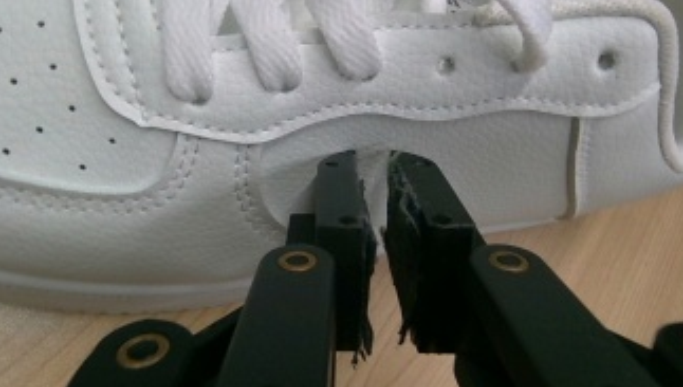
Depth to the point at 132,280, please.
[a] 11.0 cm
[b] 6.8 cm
[a] 11.0 cm
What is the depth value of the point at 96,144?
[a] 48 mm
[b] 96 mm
[b] 96 mm
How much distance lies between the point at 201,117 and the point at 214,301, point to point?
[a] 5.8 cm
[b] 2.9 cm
[a] 5.8 cm
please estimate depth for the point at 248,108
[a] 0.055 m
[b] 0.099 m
[b] 0.099 m
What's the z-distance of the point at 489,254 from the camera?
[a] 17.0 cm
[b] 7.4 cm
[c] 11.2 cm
[b] 7.4 cm
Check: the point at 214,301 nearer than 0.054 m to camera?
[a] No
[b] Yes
[a] No
